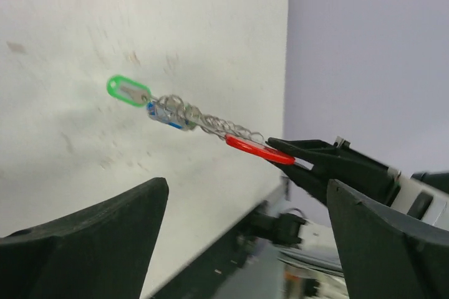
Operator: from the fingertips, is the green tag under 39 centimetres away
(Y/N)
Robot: Y
